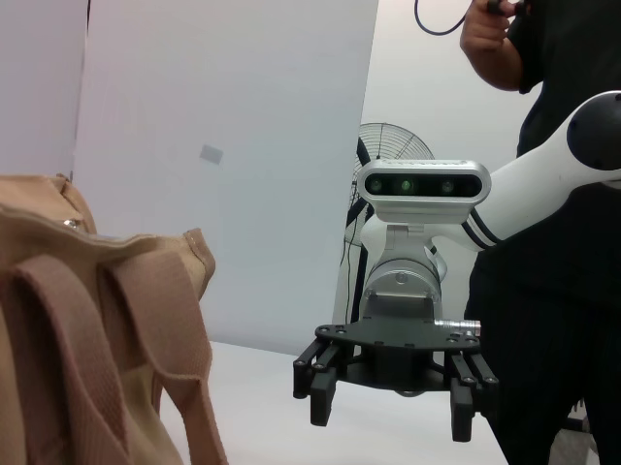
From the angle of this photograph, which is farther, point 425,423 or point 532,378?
point 532,378

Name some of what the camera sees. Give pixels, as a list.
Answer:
- bag [98, 338]
- fan [393, 154]

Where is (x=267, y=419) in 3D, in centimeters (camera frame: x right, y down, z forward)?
(-3.7, 18.7, 59.8)

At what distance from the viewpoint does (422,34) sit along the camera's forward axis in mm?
2189

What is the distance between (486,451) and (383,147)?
5.789 feet

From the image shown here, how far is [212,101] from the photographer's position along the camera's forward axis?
813 millimetres

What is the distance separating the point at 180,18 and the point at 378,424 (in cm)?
57.6

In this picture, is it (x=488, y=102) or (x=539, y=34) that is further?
(x=488, y=102)

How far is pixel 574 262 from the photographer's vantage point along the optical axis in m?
0.838

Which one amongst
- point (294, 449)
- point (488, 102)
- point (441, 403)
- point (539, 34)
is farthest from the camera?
point (488, 102)

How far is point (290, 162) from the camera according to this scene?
815mm

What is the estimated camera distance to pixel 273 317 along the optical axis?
843mm

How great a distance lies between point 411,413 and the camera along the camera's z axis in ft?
2.193

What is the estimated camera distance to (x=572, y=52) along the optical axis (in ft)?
2.767

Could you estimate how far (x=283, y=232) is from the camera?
827 mm

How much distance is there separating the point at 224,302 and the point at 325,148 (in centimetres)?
26.2

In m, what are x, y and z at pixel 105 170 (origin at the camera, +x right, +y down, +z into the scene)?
(-0.280, -0.091, 0.838)

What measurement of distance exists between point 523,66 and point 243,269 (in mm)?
557
